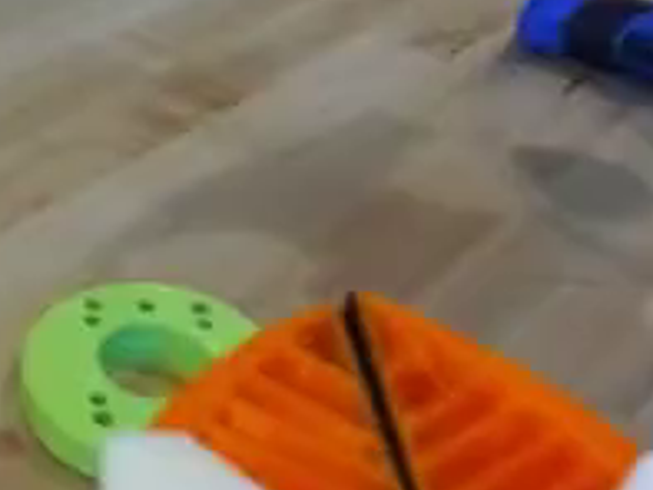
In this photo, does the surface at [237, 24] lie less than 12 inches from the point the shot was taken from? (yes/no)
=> no
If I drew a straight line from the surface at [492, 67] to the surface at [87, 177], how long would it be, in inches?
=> 9.9
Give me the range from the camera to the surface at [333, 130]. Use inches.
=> 23.2
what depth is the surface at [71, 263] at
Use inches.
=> 18.3
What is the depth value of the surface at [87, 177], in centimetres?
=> 51.6
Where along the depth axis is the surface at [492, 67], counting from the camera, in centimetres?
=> 67.6
